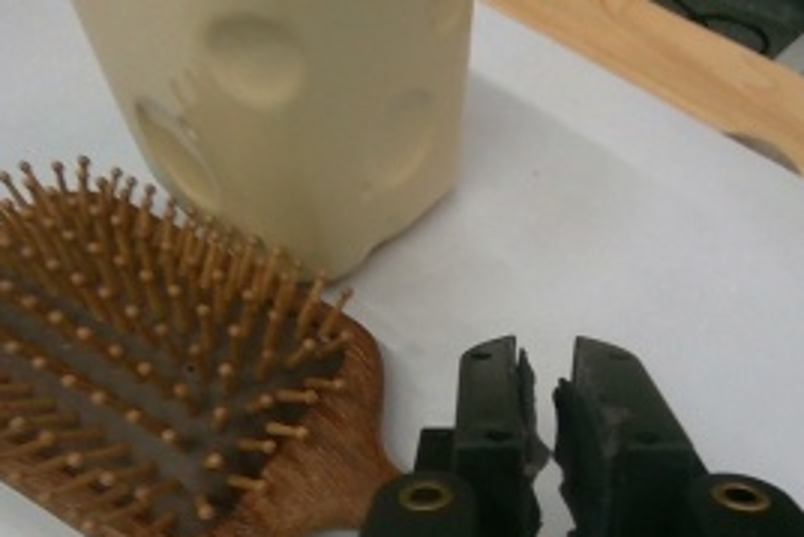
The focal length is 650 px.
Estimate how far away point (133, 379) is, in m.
0.151
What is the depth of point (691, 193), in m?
0.244
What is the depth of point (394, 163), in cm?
18.4
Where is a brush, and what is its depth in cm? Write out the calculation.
Position in the image: (115, 349)
Endpoints: (46, 507), (217, 222)
Size in pixels = √((217 − 46)² + (507 − 222)²) = 332 px
Actual size ≈ 8.3 cm
Depth = focal length × actual size ÷ size in pixels = 650 × 8.3 ÷ 332 = 16.3 cm
